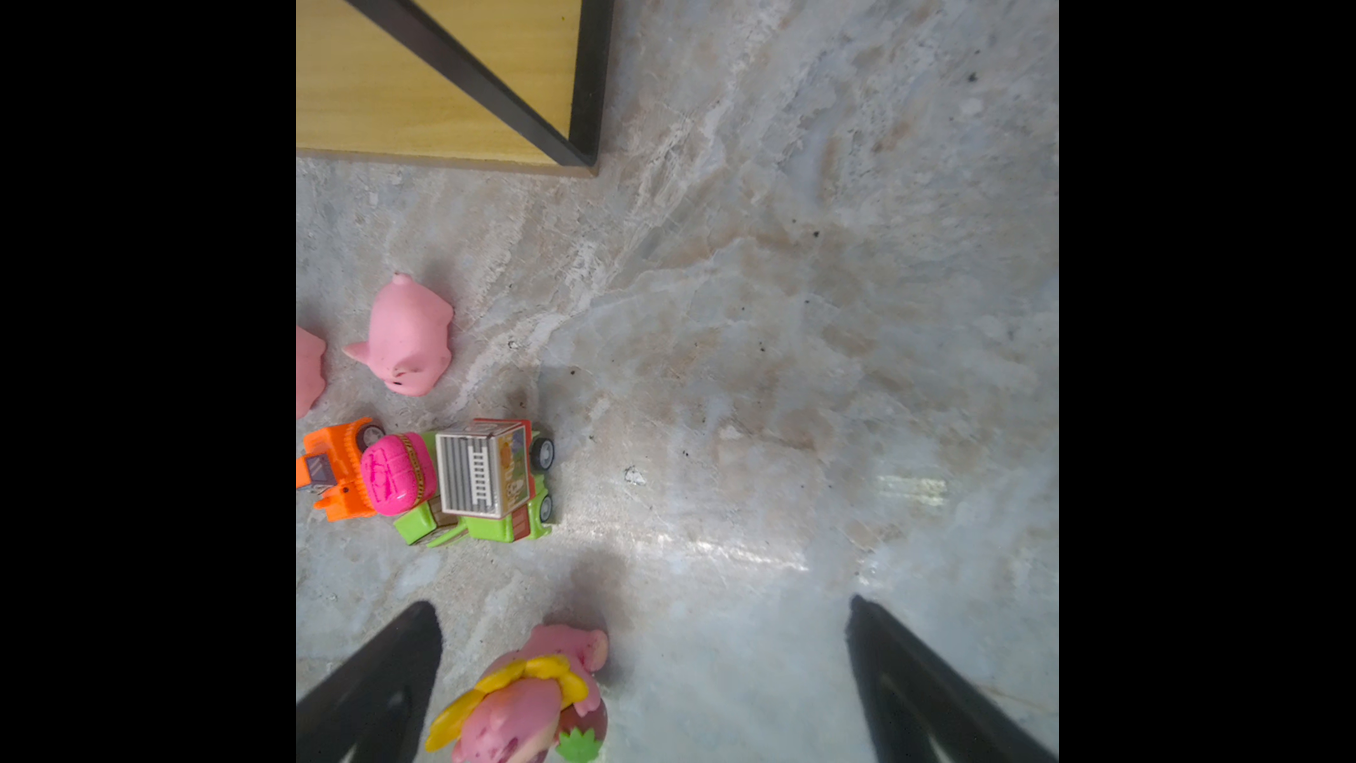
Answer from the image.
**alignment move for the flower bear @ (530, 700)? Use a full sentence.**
The horizontal and vertical correction to target the flower bear @ (530, 700) is 1.5 inches left and 2.8 inches down.

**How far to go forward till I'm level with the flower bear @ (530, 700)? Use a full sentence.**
In the gripper's forward direction, the gap from the tips to the flower bear @ (530, 700) measures 0.9 inches.

